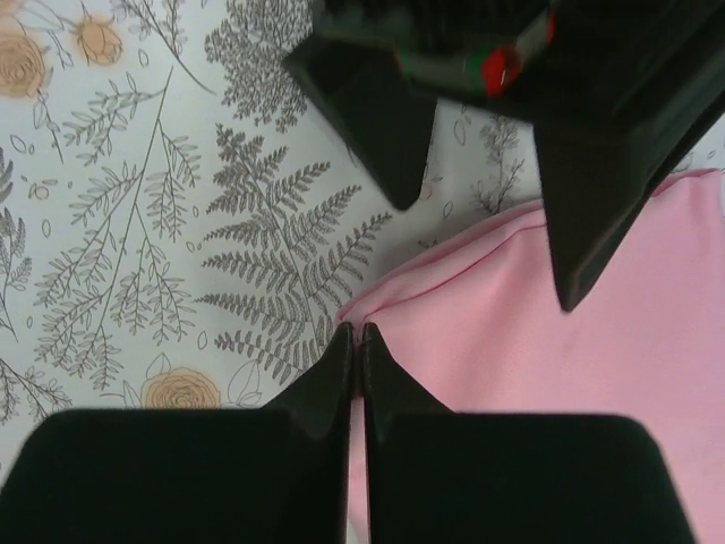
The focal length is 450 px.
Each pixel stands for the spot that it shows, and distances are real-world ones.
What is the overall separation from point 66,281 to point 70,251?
1.5 centimetres

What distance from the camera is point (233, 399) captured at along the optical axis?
223 mm

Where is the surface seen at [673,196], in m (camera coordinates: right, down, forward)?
(0.138, -0.036, 0.195)

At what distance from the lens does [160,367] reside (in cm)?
22.0

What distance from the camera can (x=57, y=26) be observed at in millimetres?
196

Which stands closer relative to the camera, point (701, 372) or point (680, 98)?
point (680, 98)

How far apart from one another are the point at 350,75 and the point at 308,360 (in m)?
0.131

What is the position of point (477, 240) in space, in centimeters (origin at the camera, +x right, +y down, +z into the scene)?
(4.9, -1.5, 19.0)

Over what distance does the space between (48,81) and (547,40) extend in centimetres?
21.5

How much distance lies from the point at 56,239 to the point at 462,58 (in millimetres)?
207

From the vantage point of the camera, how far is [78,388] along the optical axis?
0.220 m

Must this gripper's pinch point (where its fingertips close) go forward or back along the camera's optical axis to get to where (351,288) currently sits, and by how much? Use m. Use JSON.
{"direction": "forward", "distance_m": 0.067}

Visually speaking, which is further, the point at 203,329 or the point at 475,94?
the point at 203,329

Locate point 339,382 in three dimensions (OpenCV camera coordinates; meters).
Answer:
(-0.005, 0.022, 0.094)

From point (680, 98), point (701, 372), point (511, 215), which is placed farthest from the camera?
point (701, 372)

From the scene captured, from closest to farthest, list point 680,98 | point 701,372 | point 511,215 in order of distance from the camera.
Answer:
point 680,98, point 511,215, point 701,372

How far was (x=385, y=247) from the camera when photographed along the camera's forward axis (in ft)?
0.700

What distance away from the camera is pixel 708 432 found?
0.223 m

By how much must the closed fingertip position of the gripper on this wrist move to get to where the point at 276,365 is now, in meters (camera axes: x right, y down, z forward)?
(-0.041, 0.025, 0.072)

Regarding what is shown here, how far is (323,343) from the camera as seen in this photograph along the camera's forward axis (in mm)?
220

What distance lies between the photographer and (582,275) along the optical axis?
0.124m

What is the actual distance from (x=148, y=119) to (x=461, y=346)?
177mm

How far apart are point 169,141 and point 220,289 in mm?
72

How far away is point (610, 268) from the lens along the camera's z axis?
20.3 cm

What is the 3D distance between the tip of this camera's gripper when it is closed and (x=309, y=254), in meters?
0.074

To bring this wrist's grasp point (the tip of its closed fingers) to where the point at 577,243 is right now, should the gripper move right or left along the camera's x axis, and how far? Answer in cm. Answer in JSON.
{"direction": "right", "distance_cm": 5.5}

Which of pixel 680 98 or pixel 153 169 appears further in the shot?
pixel 153 169
